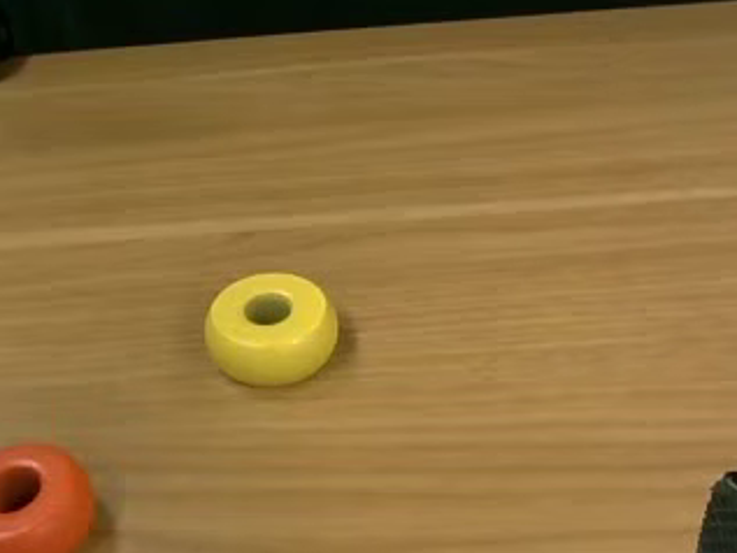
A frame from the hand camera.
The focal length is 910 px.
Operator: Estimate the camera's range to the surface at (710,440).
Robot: 30.9 centimetres
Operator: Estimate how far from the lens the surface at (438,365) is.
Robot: 33.9 centimetres
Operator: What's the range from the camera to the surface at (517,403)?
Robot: 32.3 centimetres
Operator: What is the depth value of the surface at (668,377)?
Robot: 33.1 centimetres
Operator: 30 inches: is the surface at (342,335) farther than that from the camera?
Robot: no
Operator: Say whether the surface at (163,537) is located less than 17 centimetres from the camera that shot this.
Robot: no
